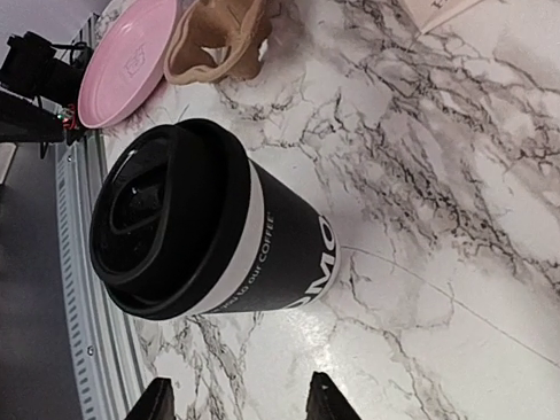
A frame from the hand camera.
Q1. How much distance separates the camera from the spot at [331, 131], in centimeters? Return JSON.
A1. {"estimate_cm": 26.2}

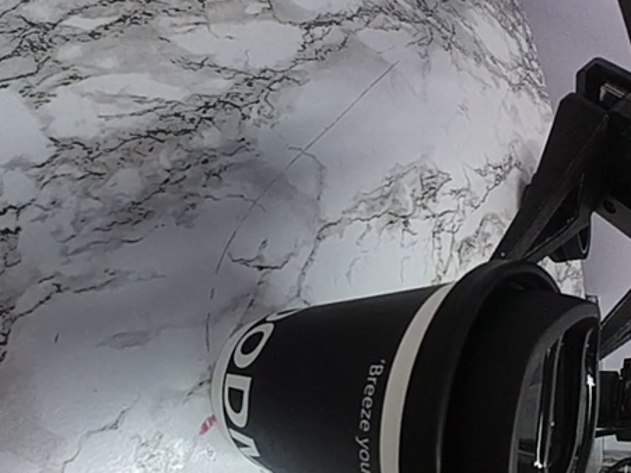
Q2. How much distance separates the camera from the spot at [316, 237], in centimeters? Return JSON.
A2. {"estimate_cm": 22.1}

